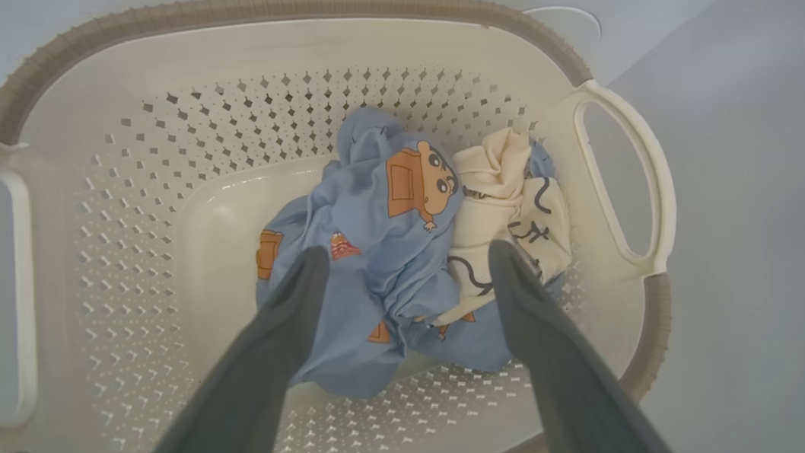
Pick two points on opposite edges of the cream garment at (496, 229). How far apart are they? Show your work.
Physical size ≈ 7.3 cm
Opposite edges: (454, 224), (568, 238)
Size in the image = √((568 − 454)² + (238 − 224)²) = 115 px
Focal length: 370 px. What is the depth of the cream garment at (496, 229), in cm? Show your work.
Depth = focal length × physical size ÷ size in the image = 370 × 7.3 ÷ 115 = 23.5 cm
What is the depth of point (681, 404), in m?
0.332
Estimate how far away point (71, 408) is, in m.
0.147
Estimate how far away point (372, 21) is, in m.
0.202
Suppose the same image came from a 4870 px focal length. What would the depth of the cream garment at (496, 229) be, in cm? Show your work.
Depth = focal length × physical size ÷ size in the image = 4870 × 7.3 ÷ 115 = 309.1 cm
